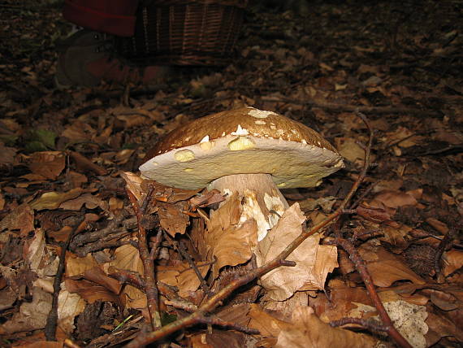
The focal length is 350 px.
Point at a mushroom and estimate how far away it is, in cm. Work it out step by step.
Pixel: (244, 159)
Edge pixels: (146, 156), (343, 164)
Size in the image = √((343 − 146)² + (164 − 156)²) = 197 px
Actual size ≈ 16.0 cm
Distance = focal length × actual size ÷ size in the image = 350 × 16.0 ÷ 197 = 28.4 cm
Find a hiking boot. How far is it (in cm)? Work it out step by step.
Pixel: (98, 63)
Edge pixels: (58, 56), (164, 75)
Size in the image = √((164 − 58)² + (75 − 56)²) = 108 px
Actual size ≈ 25.8 cm
Distance = focal length × actual size ÷ size in the image = 350 × 25.8 ÷ 108 = 83.6 cm
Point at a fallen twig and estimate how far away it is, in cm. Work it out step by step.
Pixel: (146, 259)
Edge pixels: (128, 189), (154, 328)
Size in the image = √((154 − 128)² + (328 − 189)²) = 141 px
Actual size ≈ 9.5 cm
Distance = focal length × actual size ÷ size in the image = 350 × 9.5 ÷ 141 = 23.6 cm
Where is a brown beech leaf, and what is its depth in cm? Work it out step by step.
Pixel: (302, 255)
Edge pixels: (288, 208), (298, 289)
Size in the image = √((298 − 288)² + (289 − 208)²) = 82 px
Actual size ≈ 6.0 cm
Distance = focal length × actual size ÷ size in the image = 350 × 6.0 ÷ 82 = 25.6 cm
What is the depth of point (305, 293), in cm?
25.8
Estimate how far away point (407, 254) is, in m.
0.308
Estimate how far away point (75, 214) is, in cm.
34.4
